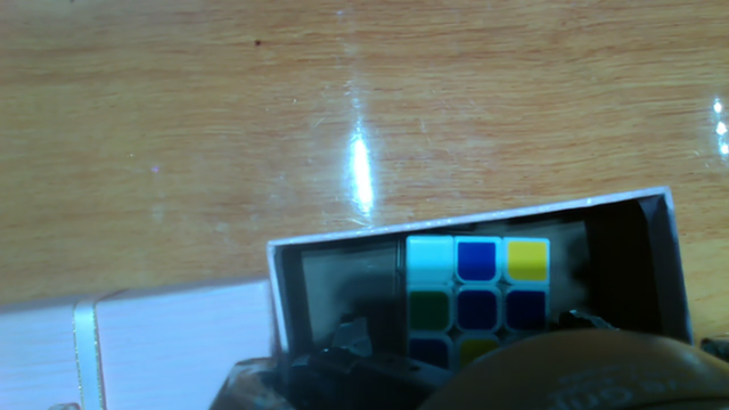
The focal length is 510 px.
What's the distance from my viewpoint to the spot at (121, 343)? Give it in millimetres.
Close to 219 millimetres.

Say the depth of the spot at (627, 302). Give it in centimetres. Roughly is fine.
That's 23 centimetres.

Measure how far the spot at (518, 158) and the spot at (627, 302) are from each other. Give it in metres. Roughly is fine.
0.08 metres

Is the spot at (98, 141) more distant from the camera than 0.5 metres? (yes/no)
no

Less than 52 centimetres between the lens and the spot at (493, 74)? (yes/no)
yes

